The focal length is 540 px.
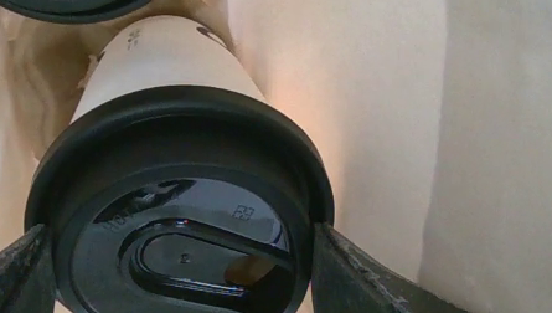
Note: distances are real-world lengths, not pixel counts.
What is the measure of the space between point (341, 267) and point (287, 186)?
0.93 inches

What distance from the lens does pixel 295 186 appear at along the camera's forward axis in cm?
13.8

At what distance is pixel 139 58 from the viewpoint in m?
0.167

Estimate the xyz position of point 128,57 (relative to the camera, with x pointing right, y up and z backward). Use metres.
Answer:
(-0.049, 0.033, -0.173)

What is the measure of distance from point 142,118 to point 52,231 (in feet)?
0.121

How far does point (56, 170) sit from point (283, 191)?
5.7 centimetres

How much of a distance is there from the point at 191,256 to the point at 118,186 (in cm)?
3.0

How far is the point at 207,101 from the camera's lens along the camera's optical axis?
0.426 ft

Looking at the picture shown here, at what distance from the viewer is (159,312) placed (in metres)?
0.145

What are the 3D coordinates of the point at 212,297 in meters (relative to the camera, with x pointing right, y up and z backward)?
(-0.018, -0.039, -0.146)

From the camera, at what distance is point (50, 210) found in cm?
13.2

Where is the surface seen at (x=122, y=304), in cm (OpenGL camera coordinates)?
(-4.2, -4.0, -14.1)

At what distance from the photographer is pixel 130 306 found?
0.465 feet

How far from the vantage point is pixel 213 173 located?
0.413ft

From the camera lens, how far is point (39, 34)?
224mm

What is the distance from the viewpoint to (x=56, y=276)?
0.436ft

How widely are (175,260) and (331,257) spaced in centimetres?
4.1
